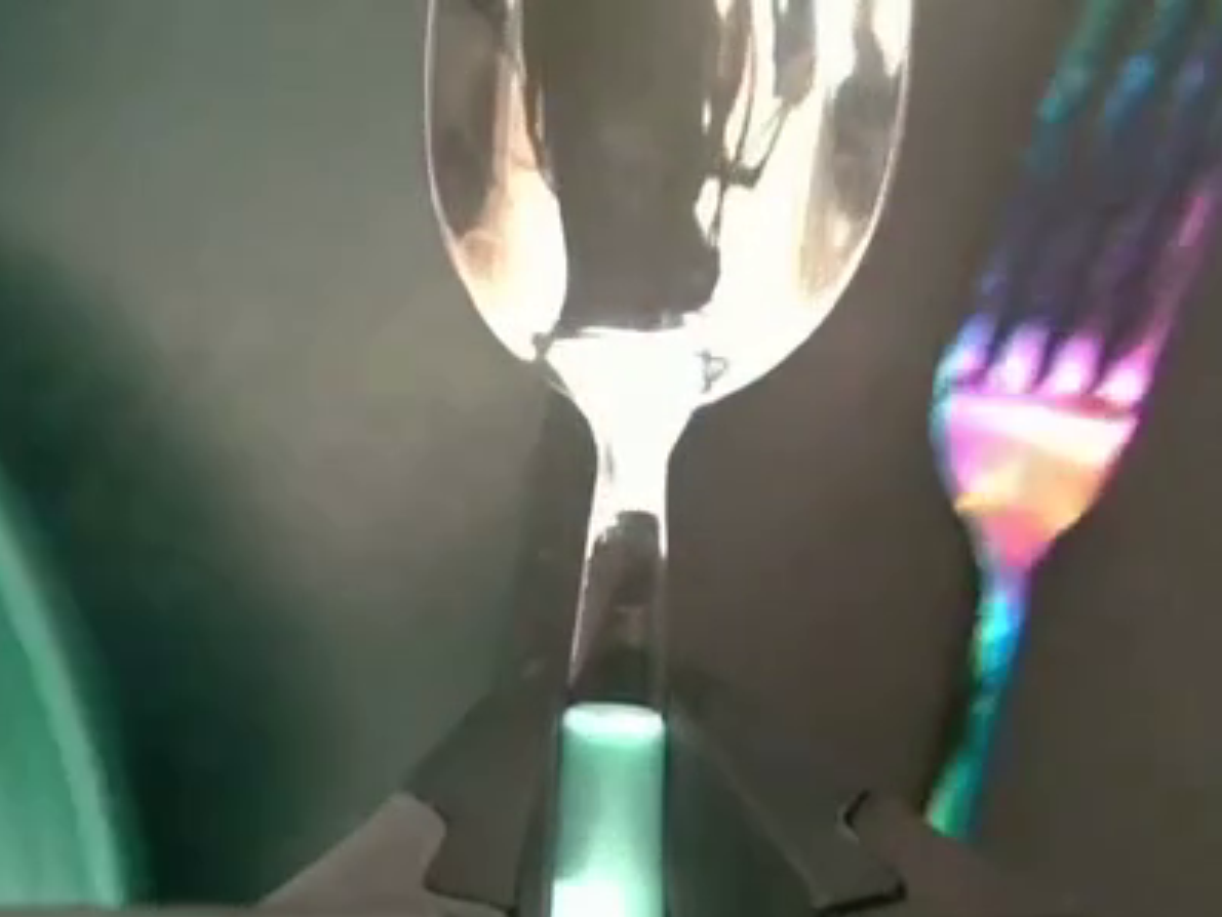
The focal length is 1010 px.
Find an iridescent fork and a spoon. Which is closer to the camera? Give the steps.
Iridescent fork: at (1125, 180), depth: about 11.4 cm
Spoon: at (660, 133), depth: about 9.4 cm
Comparison: 9.4 < 11.4
Closer: spoon
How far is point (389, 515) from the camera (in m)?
0.139
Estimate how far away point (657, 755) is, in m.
0.094
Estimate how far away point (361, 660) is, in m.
0.141
